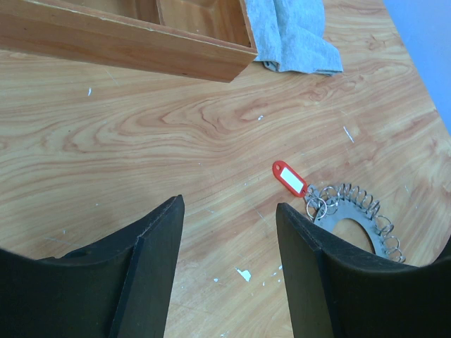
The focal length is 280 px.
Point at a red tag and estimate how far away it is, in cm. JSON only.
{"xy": [293, 182], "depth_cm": 29.2}
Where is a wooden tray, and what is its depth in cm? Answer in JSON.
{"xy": [201, 39], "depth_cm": 21.5}
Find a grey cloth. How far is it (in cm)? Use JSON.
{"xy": [287, 26], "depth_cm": 32.6}
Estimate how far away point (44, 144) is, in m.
0.18
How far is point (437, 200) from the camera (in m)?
0.47
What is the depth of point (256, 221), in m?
0.25
